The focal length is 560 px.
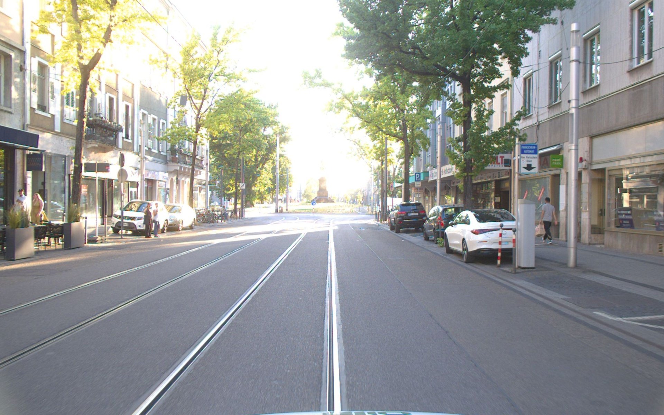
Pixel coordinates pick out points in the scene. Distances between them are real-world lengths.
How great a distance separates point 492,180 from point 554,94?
8961mm

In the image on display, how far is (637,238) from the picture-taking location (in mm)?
17246

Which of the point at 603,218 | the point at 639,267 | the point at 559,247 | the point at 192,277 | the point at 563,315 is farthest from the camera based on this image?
the point at 603,218

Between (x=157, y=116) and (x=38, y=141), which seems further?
(x=157, y=116)

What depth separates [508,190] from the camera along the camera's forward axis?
32.0 meters

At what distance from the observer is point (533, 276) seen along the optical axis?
13.0 m

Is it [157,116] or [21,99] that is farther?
[157,116]

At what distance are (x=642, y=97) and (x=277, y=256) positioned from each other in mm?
11924

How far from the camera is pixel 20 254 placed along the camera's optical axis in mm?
15415

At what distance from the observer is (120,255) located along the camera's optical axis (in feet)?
54.8

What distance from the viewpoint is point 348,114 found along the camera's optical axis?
125ft

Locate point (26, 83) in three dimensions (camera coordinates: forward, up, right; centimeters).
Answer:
(2475, 511, -1376)

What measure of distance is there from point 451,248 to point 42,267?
1228 centimetres

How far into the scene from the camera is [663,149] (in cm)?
1597

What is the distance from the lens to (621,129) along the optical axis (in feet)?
59.8

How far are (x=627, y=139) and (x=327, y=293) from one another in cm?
1293

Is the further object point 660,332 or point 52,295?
point 52,295

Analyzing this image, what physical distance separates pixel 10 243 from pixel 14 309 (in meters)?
8.41

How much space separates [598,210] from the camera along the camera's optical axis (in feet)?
70.3

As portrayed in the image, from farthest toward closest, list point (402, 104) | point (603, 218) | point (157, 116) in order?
point (157, 116) → point (402, 104) → point (603, 218)

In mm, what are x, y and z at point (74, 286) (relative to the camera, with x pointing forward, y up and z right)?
(10232, -1442, -4819)

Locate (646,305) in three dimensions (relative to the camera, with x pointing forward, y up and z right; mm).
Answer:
(9088, -1573, 5032)

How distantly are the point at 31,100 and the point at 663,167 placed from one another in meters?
25.3
